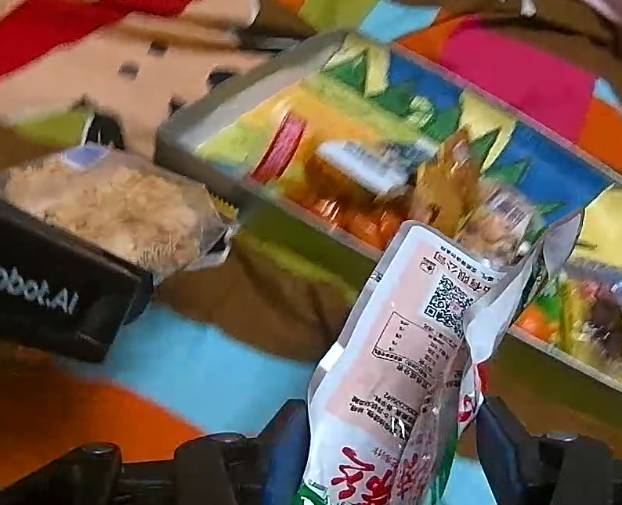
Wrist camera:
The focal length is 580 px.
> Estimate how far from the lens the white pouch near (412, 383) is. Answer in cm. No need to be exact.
The camera sees the white pouch near (412, 383) at a depth of 14 cm.
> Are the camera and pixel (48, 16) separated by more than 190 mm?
Yes.
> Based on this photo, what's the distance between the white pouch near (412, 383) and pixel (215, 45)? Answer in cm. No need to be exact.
The estimated distance from pixel (215, 45) to the white pouch near (412, 383) is 37 cm.
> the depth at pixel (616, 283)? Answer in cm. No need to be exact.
In camera coordinates, pixel (616, 283) has a depth of 36 cm.
